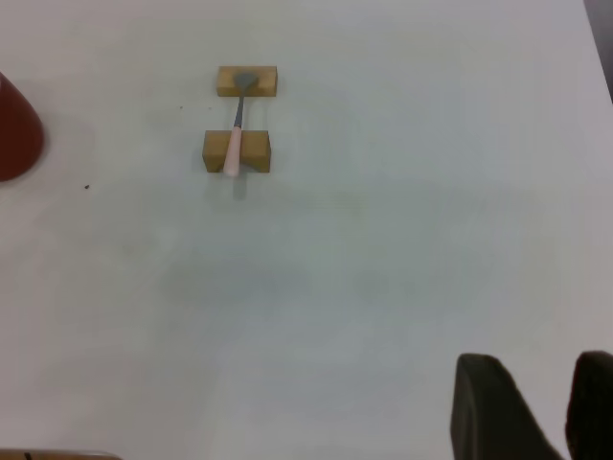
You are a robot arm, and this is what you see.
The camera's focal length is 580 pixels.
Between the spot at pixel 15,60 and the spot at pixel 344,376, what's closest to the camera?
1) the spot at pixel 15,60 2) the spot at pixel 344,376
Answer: 2
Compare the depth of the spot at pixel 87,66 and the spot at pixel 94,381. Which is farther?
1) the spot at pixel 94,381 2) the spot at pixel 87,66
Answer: 2
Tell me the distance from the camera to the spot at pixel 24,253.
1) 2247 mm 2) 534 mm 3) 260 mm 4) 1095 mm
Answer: 2
